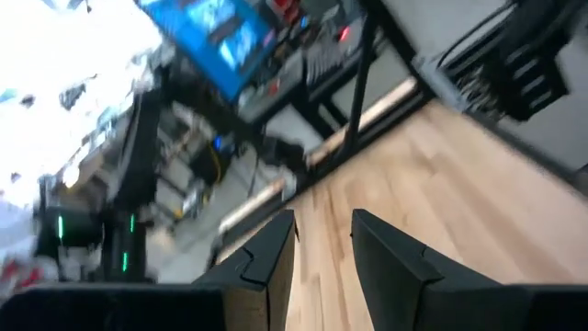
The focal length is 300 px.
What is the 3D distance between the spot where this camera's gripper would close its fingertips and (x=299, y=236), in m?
0.565

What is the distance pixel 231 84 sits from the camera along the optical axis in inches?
41.47

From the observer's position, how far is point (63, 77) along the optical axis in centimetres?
384.0

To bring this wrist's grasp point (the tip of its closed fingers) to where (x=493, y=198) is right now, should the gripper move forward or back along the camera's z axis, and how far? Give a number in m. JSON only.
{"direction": "forward", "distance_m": 0.285}

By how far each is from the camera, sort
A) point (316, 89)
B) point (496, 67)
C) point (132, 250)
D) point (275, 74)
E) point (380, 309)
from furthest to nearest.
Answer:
point (275, 74) > point (316, 89) > point (496, 67) > point (132, 250) > point (380, 309)

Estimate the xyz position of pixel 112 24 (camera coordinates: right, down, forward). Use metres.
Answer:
(-2.332, -1.822, 3.721)

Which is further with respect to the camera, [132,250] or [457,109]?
[457,109]

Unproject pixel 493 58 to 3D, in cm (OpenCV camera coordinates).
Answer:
(41.2, -23.0, 61.5)

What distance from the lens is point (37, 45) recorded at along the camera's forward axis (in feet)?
11.150

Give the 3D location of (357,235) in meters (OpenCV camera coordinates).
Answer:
(0.020, 0.022, 0.097)

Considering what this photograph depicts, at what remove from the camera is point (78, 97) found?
3970 millimetres

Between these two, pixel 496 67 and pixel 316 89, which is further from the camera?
pixel 316 89

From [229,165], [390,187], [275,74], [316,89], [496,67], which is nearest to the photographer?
[390,187]

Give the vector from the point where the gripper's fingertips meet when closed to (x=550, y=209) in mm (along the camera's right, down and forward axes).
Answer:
(281, 28, 227)

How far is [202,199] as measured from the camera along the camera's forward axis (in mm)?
4890

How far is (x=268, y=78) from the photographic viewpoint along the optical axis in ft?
4.565

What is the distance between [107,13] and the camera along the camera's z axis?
3.660 meters

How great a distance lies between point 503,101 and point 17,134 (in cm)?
506.8

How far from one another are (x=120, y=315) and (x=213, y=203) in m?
4.600

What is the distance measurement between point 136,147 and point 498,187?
0.538 meters

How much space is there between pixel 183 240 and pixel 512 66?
4.295m

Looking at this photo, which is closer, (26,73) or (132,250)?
(132,250)

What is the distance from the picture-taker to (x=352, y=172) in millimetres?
692

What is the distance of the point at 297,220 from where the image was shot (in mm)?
713

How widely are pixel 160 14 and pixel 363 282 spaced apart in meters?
1.062

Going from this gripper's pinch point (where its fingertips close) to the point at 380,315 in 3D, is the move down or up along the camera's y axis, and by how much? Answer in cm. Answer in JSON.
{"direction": "down", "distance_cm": 2.1}

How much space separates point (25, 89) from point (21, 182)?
1.179m
